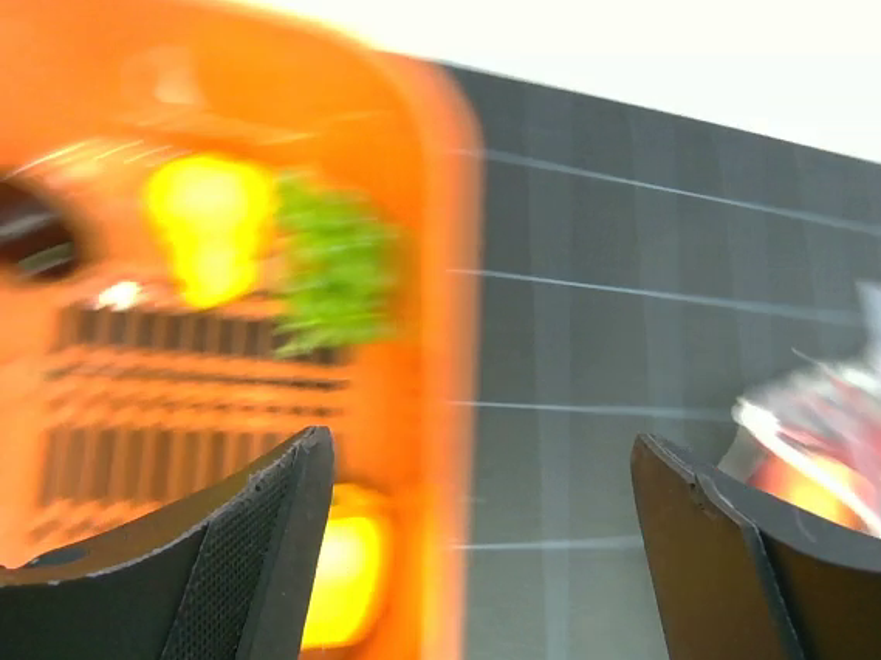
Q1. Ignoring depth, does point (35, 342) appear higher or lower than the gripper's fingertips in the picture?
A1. higher

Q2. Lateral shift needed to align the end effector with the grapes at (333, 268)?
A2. left: 10.3 centimeters

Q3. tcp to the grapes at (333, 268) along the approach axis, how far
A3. 23.0 centimeters

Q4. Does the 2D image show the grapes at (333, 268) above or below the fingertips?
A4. above

